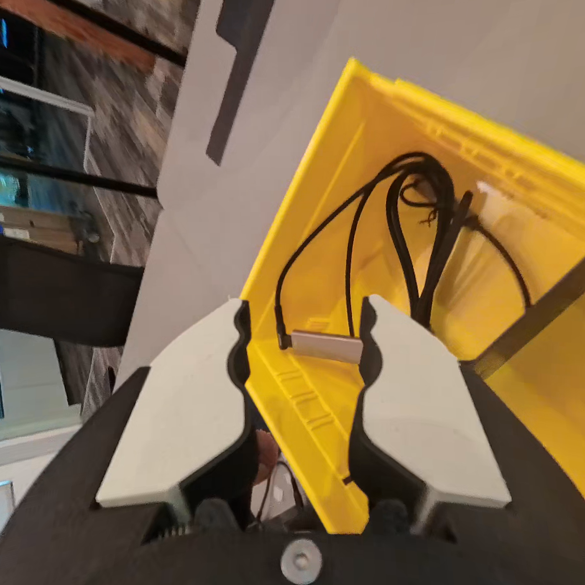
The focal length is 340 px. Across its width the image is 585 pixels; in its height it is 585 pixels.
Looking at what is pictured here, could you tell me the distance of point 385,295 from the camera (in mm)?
282

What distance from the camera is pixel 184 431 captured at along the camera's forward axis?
0.07 meters

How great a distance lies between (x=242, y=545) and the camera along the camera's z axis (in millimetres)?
47

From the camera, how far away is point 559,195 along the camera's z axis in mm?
138

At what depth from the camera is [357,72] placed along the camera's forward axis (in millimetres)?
189

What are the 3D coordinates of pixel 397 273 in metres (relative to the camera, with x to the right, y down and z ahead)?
(0.086, -0.012, 0.275)

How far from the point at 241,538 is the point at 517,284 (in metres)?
0.21

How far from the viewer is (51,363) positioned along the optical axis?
4.98 m

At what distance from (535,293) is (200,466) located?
0.22 metres

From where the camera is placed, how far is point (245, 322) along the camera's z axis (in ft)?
0.40

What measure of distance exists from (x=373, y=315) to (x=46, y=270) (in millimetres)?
1024

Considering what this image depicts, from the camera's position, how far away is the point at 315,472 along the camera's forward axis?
8.39 inches

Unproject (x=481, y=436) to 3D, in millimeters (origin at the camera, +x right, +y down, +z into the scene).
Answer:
(40, 31, 67)

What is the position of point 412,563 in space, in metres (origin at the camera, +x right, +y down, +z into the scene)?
(0.017, 0.039, 0.044)

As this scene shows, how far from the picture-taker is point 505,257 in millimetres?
205

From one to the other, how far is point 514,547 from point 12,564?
0.08m
